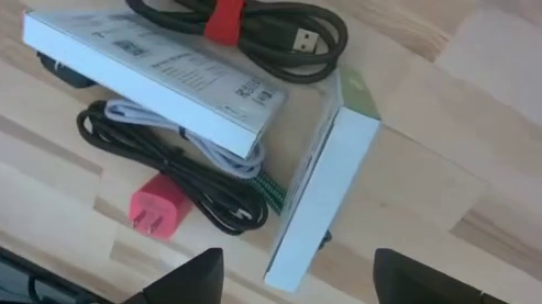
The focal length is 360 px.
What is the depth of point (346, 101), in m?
0.126
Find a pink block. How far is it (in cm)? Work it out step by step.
Position in the image: (156, 211)
Opposite edges: (139, 232), (174, 183)
Size in the image = sqrt((174 - 139)**2 + (232 - 183)**2) = 60 px
Real size ~ 4.3 cm
Distance = focal length * real size / size in the image = 360 * 4.3 / 60 = 25.8 cm
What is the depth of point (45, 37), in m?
0.160
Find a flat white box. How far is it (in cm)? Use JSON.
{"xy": [156, 76], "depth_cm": 16.2}
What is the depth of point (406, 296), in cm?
8.7
